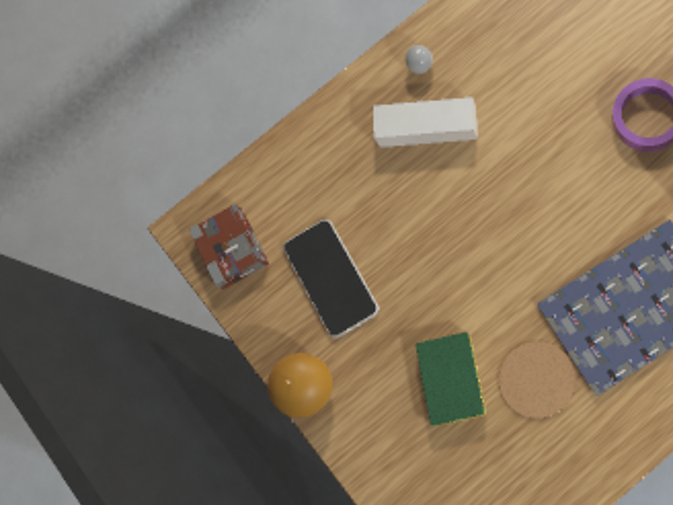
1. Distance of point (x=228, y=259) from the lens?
Approx. 126 centimeters.
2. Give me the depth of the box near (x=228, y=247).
Approx. 127 centimeters.
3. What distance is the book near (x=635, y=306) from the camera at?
Approx. 110 centimeters.
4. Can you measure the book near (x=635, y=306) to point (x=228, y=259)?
Approx. 56 centimeters.
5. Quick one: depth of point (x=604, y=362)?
Approx. 109 centimeters.
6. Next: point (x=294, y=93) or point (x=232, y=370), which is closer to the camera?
Point (x=232, y=370).
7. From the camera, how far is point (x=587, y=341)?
Approx. 111 centimeters.
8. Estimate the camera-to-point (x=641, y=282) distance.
Approx. 111 centimeters.
